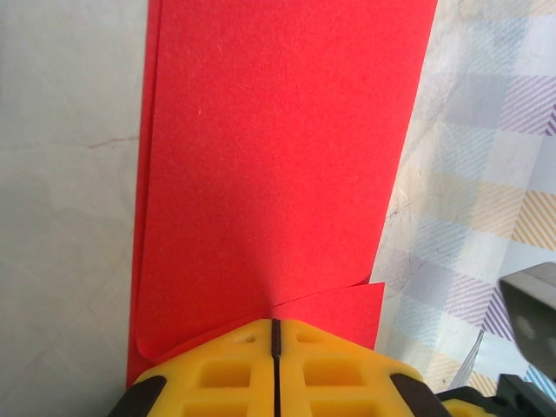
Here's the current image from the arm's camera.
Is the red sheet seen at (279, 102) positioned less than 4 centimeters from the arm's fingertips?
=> no
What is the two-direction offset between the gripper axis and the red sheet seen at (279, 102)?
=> right: 0.1 centimeters, up: 6.1 centimeters
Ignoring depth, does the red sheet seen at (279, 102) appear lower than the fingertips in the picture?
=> no
